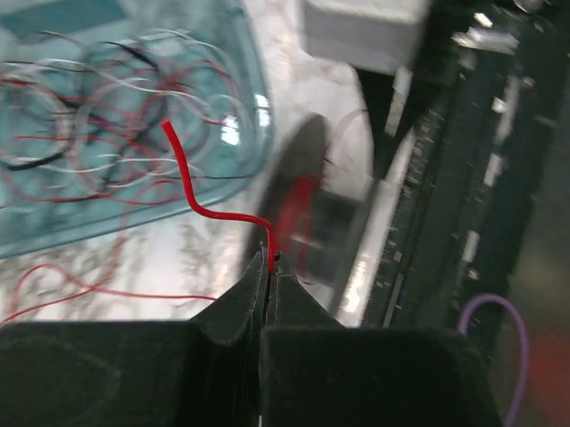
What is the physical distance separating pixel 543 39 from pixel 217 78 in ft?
1.291

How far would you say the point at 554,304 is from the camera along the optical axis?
1.366 feet

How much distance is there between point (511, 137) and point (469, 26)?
1.034 feet

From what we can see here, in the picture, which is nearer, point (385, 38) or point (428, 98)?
point (385, 38)

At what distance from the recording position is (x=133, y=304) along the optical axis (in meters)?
0.417

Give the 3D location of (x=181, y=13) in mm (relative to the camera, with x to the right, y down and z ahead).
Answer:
(-124, -240, 427)

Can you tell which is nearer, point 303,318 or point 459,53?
point 303,318

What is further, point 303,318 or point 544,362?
point 544,362

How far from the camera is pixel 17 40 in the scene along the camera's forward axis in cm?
39.9

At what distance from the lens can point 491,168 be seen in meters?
0.423

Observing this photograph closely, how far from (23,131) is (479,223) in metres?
0.552

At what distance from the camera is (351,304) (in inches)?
16.50

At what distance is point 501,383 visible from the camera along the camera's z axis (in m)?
0.414

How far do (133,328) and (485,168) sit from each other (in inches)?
18.49

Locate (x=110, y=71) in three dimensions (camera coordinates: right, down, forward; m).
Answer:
(-0.208, -0.169, 0.425)

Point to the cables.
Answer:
(159, 295)

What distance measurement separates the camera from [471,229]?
421 millimetres

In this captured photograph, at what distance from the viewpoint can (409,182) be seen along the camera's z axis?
1.424 feet
